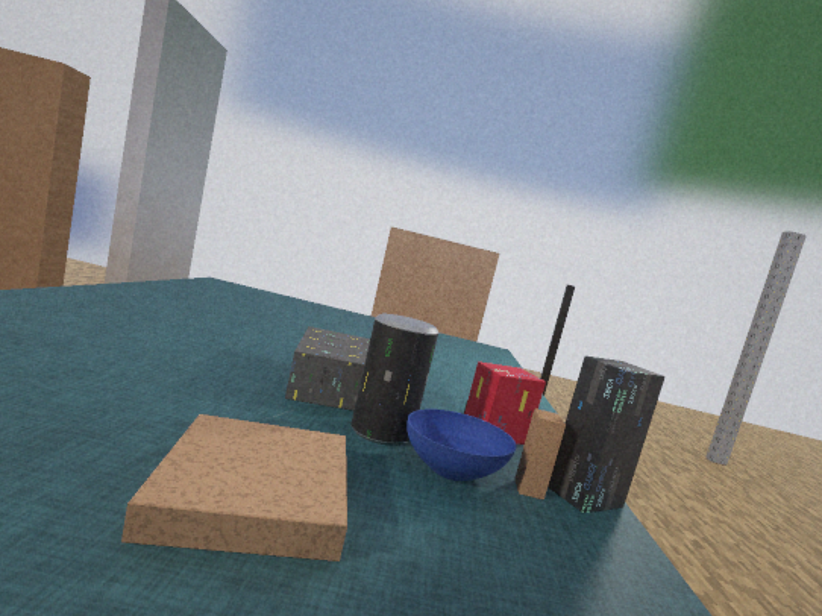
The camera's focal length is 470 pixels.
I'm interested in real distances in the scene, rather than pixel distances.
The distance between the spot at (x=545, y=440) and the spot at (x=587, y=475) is 0.050 m.
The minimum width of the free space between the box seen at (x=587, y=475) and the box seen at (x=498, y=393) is 0.090 m.
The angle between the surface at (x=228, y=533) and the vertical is 0 deg.
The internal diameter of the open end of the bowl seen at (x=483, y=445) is 0.100 m.
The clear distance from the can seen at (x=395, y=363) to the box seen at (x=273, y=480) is 0.056 m.
